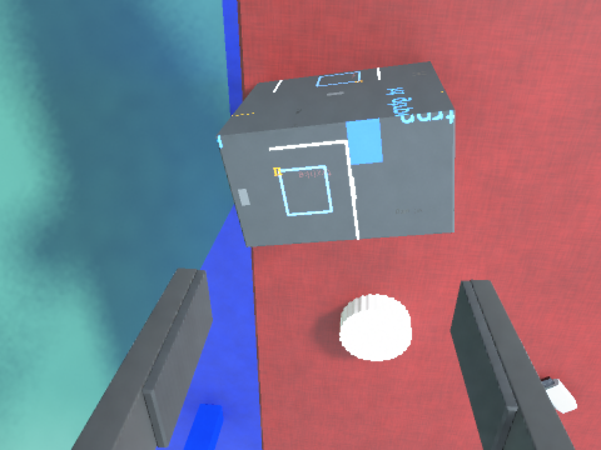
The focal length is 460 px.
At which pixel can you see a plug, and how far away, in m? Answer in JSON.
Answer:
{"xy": [559, 395], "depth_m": 0.316}

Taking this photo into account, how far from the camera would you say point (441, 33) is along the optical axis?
8.28 inches

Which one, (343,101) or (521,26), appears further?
(521,26)

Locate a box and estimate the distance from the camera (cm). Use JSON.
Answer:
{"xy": [342, 156], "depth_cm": 16.7}

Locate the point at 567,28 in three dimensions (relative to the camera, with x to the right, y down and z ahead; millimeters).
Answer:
(121, -89, 202)

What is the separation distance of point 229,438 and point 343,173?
1.975 metres

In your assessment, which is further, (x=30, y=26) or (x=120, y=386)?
(x=30, y=26)

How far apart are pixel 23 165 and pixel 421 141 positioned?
42.8cm

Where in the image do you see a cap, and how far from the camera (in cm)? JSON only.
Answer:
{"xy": [374, 328], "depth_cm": 29.3}

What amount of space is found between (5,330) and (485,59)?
18.56 inches

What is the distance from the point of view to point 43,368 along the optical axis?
0.509 metres

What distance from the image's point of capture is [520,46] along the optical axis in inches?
8.22

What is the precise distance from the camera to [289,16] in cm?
21.6

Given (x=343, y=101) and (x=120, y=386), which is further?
(x=343, y=101)

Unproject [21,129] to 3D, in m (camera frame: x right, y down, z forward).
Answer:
(-0.264, -0.091, 0.449)

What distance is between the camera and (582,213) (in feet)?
0.814

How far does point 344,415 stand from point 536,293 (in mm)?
179

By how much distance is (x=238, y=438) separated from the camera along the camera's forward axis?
1896 millimetres

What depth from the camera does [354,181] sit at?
172 mm

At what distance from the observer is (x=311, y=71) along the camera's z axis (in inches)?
8.97
